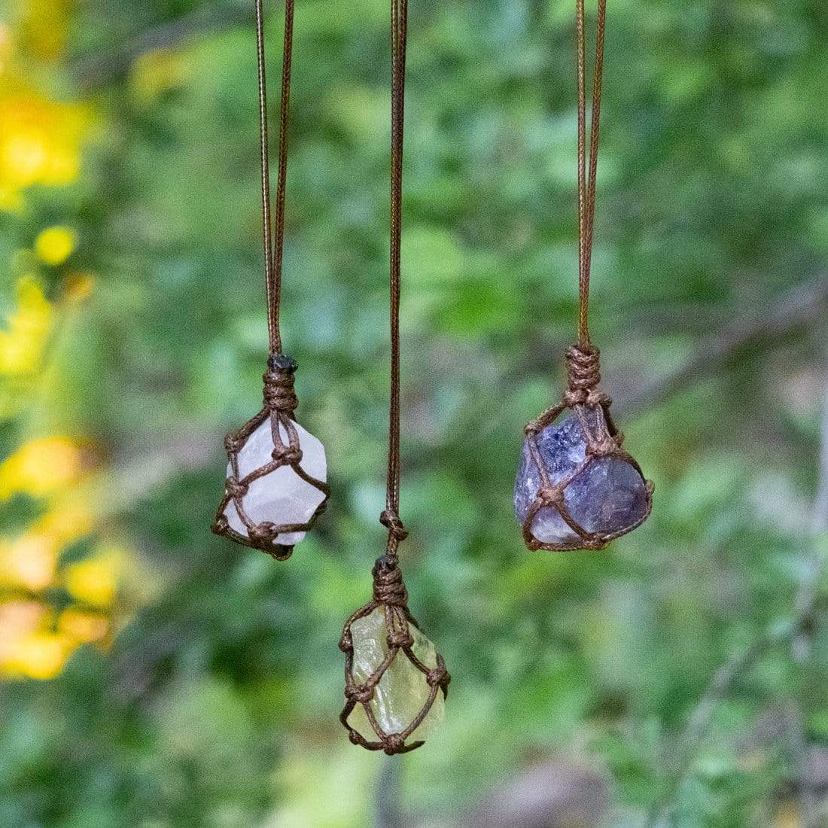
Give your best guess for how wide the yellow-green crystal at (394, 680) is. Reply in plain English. I'd say 2.3 cm.
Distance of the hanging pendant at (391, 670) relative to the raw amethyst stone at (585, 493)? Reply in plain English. approx 5.9 cm
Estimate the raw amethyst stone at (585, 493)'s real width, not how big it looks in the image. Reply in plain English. The raw amethyst stone at (585, 493): about 3.0 cm.
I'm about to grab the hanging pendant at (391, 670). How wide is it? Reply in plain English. Maybe 2.2 cm.
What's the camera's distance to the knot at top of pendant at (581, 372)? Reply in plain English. Somewhere near 36.8 cm.
